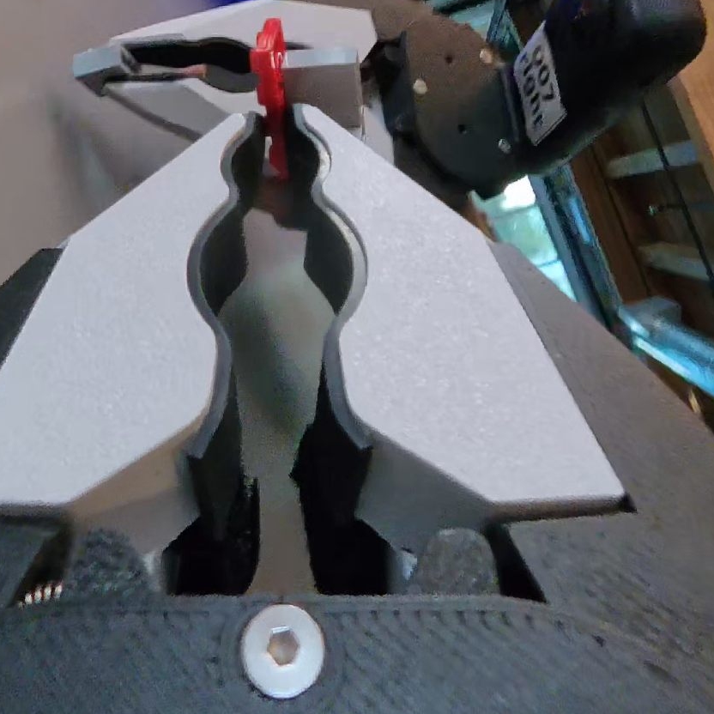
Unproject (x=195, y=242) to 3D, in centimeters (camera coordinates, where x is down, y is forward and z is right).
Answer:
(-1.6, 9.2, -2.3)

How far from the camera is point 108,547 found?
6.4 centimetres

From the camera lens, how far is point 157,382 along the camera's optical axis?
0.251 feet

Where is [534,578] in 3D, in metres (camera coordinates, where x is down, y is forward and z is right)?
(0.017, 0.067, 0.014)

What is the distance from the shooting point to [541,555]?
0.224ft

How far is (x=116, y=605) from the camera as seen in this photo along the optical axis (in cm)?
5.8

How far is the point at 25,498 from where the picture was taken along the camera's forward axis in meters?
0.07

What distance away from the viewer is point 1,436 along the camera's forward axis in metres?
0.07

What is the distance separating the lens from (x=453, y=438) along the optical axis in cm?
7.5

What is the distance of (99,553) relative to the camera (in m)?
0.06

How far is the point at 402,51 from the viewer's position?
0.25 m
